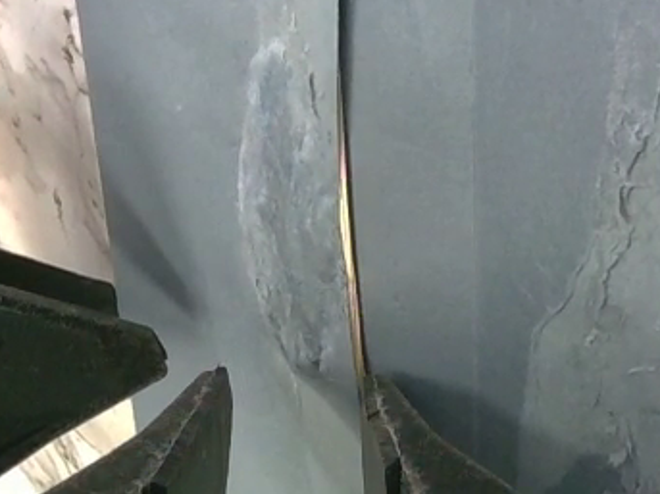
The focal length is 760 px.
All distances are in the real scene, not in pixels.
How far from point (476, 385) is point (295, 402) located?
0.049m

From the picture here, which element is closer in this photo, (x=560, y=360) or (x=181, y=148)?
(x=560, y=360)

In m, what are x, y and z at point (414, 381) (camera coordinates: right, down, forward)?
(0.016, 0.026, 0.142)

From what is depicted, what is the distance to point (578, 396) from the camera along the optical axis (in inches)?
4.72

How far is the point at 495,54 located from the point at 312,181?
0.045 metres

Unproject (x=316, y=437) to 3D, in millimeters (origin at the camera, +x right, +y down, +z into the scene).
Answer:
(-3, 42, 164)

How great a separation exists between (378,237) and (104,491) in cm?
7.1

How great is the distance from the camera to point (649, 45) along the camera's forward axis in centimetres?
10.3

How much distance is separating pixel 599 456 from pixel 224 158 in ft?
0.317

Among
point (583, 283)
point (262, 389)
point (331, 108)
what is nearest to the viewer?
point (583, 283)

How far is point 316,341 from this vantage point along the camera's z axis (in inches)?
6.19

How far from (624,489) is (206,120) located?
11.1cm

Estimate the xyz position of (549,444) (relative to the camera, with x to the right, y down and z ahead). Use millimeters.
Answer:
(37, 33, 125)

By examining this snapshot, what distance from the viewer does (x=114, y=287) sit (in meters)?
0.208

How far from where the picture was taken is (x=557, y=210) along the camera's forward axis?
0.116 metres

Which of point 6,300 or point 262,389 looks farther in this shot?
point 262,389

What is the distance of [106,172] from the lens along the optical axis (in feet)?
0.657

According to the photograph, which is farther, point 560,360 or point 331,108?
point 331,108

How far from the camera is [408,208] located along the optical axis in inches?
5.31

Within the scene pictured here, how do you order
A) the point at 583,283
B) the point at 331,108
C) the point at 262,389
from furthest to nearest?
1. the point at 262,389
2. the point at 331,108
3. the point at 583,283

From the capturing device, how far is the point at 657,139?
0.104m

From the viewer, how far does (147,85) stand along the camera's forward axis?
0.590 feet

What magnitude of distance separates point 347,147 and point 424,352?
4.1cm
